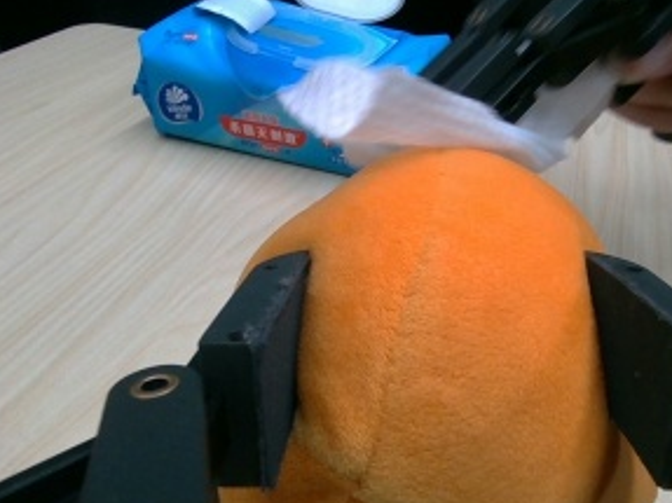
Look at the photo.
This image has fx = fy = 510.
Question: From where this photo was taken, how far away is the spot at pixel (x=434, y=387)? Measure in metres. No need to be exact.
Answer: 0.07 metres

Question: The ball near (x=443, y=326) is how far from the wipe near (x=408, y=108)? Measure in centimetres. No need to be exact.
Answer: 7 centimetres

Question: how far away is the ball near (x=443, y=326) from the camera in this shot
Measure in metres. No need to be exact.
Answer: 0.08 metres

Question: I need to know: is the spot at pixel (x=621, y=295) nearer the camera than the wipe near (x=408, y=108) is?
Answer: yes

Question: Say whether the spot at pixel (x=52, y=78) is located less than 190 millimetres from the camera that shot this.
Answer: no

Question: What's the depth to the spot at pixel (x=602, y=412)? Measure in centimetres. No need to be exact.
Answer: 8 centimetres

